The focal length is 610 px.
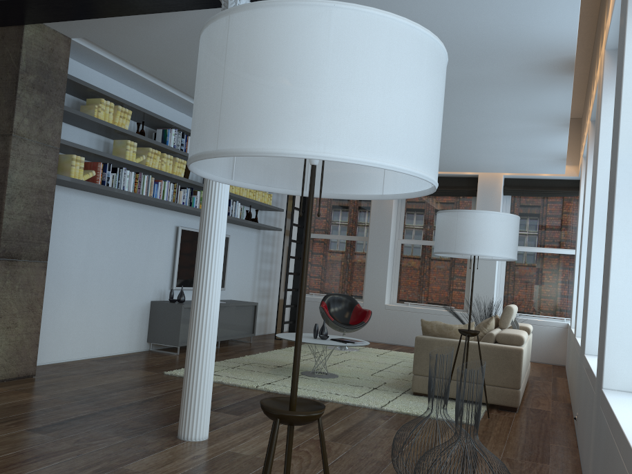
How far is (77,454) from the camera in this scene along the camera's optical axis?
11.0 feet

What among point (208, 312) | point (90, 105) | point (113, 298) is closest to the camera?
point (208, 312)

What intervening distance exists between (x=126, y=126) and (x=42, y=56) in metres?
1.21

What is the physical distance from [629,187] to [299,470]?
2260 mm

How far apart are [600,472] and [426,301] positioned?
8139mm

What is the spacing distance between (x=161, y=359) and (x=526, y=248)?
6334 millimetres

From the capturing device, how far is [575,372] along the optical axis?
226 inches

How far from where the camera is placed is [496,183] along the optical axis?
1015 cm

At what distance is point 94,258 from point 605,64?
513 cm

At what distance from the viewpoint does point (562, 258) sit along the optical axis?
9.98m

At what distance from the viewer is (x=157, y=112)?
734 cm

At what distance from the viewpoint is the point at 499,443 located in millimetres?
4352

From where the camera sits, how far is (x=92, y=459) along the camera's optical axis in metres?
3.28

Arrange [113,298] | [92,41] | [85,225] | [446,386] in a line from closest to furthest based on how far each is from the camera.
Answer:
1. [446,386]
2. [92,41]
3. [85,225]
4. [113,298]

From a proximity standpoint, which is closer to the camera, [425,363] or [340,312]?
[425,363]

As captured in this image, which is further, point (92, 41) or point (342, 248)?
point (342, 248)

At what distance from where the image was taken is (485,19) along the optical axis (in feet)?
14.3

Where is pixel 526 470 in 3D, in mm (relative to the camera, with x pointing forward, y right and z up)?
(3752, 1302, -1447)

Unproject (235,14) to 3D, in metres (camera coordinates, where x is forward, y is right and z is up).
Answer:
(1.49, -0.19, 0.54)

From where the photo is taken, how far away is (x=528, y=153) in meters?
8.38

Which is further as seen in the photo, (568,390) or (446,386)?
(568,390)

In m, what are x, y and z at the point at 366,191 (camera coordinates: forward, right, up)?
(2.03, 0.17, 0.15)

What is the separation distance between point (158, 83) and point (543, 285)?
688 cm
